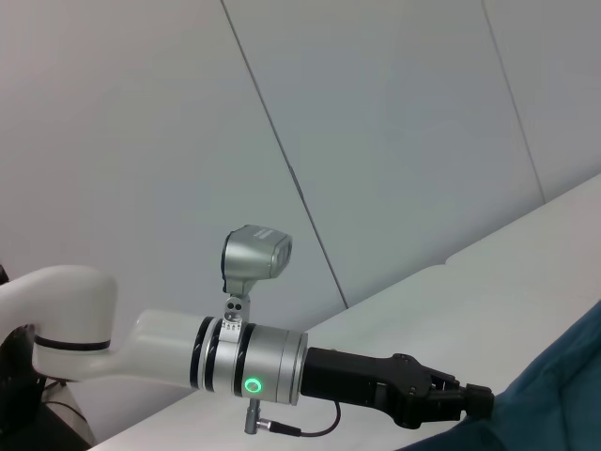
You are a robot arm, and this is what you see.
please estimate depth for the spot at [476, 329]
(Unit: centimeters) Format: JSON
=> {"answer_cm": 62.7}
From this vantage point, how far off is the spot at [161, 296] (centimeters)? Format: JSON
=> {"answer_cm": 76.7}
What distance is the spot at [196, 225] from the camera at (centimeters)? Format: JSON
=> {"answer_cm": 76.8}
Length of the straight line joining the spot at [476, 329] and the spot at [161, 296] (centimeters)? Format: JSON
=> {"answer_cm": 40.7}
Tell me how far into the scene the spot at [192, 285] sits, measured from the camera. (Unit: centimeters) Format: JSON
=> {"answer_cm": 77.8}
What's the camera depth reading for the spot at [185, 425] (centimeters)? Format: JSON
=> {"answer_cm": 69.1}
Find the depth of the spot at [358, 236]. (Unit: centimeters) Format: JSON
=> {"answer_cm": 84.4}
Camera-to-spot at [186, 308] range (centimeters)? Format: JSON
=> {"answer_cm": 78.0}
